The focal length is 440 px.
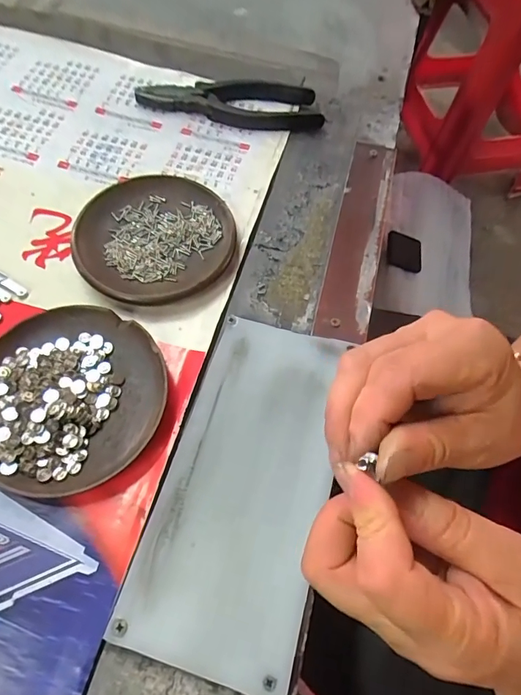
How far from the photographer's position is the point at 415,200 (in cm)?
110.5

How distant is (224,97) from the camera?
0.400 metres

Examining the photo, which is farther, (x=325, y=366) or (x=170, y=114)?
(x=170, y=114)

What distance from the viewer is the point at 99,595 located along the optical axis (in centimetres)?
23.1

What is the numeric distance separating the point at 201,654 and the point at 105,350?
0.178 metres

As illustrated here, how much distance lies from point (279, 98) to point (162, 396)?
31.1 centimetres

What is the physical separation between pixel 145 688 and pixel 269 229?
0.981ft

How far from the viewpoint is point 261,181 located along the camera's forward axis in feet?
1.185

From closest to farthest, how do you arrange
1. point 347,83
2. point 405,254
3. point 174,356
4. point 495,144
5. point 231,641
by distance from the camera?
point 231,641 → point 174,356 → point 347,83 → point 405,254 → point 495,144

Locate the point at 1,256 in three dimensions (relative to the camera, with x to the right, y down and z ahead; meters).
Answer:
(-0.189, -0.067, 0.321)

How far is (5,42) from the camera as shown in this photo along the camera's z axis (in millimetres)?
436

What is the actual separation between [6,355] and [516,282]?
1.474m

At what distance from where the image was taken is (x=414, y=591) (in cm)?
14.3

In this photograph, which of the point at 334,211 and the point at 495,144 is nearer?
the point at 334,211

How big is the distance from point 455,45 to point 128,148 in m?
1.252

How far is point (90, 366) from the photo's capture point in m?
0.276

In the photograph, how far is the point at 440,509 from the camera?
0.174 m

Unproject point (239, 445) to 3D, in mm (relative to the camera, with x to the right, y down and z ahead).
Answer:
(-12, 58, 262)

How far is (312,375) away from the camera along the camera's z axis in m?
0.284

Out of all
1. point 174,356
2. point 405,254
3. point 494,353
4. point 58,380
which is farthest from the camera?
point 405,254

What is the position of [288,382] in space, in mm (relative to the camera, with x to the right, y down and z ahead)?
(18, 23, 281)

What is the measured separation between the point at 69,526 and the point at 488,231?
4.606 ft

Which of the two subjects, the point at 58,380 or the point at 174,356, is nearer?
the point at 58,380
